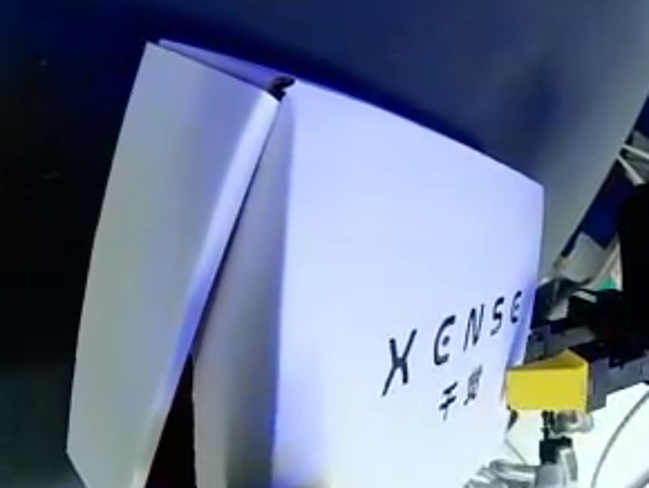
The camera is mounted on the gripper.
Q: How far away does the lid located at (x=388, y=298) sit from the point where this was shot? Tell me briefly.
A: 11.4 cm from the camera.
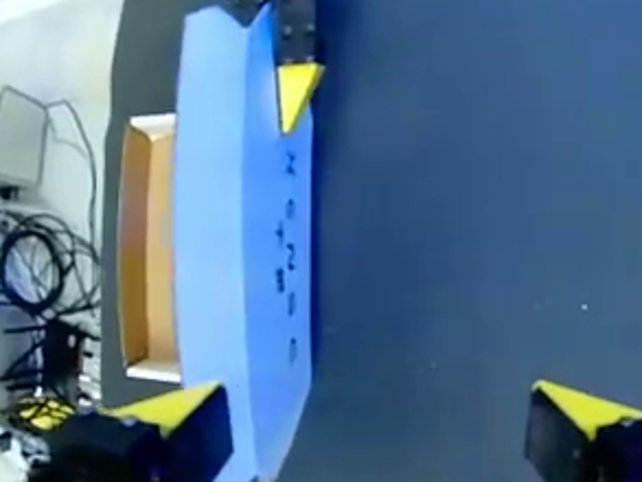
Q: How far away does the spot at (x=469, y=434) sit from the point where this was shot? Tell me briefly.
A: 34.4 cm from the camera.
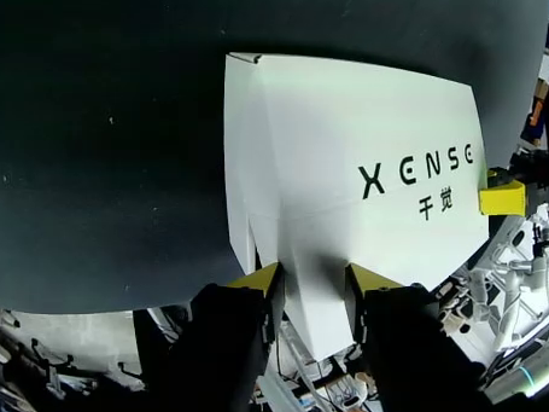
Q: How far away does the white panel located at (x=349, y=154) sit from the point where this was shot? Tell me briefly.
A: 10.1 cm from the camera.
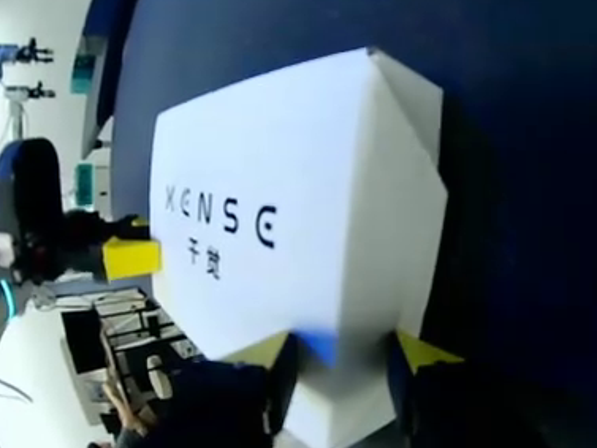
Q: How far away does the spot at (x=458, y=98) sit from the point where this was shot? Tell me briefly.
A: 10.3 cm from the camera.
